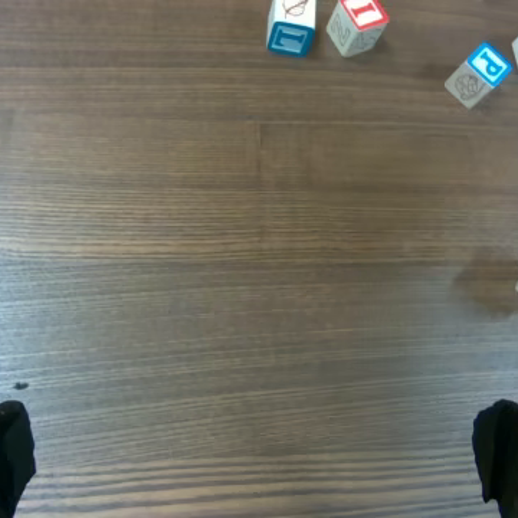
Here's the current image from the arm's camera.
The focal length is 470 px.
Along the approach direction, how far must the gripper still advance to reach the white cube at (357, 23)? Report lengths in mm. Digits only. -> 309
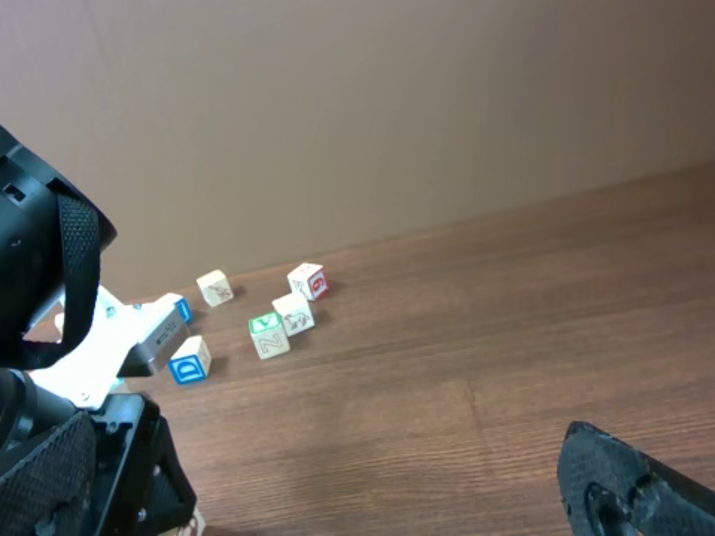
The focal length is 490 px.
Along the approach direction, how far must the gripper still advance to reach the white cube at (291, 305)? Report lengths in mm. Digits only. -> 346
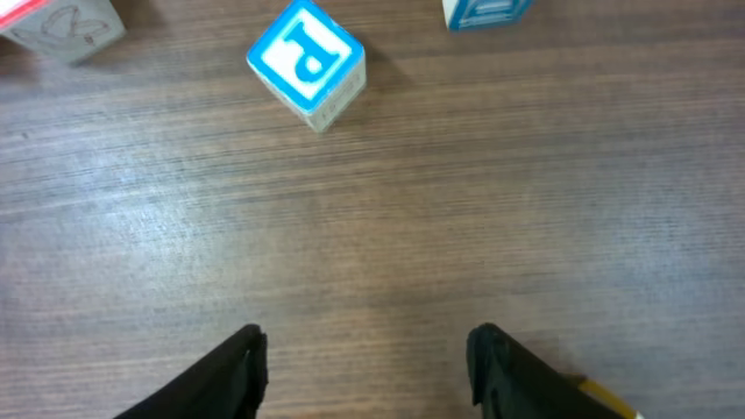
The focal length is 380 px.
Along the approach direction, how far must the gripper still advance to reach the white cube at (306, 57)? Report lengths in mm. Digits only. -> 65
